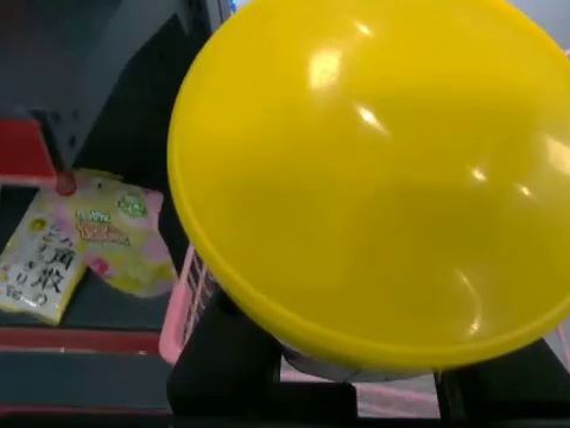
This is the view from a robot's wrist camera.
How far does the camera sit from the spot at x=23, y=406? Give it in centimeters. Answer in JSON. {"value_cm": 88.8}
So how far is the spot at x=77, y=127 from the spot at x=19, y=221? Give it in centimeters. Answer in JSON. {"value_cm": 53.6}
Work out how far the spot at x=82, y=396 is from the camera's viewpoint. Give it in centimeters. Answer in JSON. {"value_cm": 89.7}
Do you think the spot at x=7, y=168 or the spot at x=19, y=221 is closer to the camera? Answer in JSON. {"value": "spot at x=7, y=168"}
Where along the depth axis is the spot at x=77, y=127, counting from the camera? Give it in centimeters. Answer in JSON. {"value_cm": 26.6}
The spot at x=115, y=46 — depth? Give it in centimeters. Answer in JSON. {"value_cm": 30.5}
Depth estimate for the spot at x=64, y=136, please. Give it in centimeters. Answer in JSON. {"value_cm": 25.8}
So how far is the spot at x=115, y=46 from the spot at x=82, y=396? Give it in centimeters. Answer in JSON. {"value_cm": 85.6}
